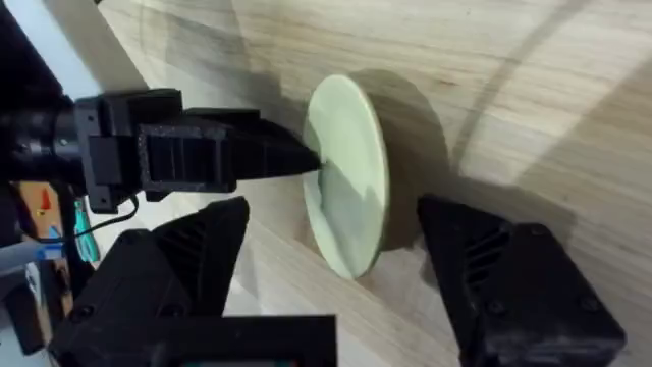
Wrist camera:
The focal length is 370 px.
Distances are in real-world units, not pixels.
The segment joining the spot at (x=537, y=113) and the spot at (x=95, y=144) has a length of 21.8 centimetres.
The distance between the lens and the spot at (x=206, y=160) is 20.6 centimetres.
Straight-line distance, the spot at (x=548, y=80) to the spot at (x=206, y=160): 17.2 centimetres.
